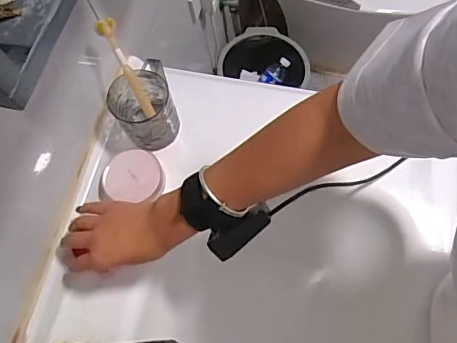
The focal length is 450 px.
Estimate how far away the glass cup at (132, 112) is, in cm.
60.7
